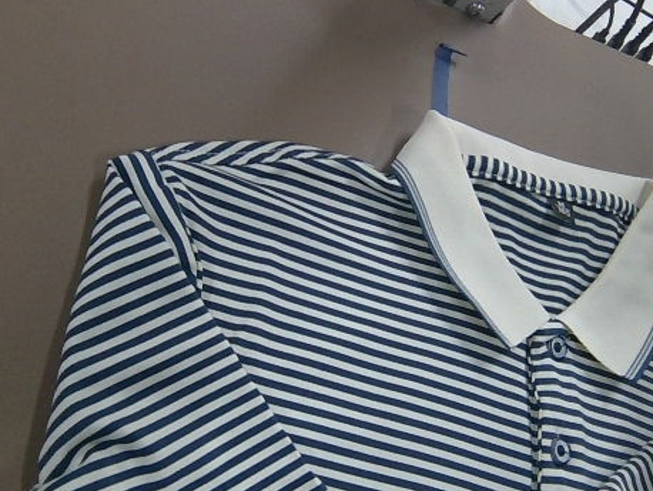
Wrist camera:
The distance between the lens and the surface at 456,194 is 31.7 centimeters.
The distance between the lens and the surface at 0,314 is 23.1 centimeters.
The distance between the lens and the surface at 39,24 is 27.8 centimeters.
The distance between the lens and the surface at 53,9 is 28.3 centimeters.
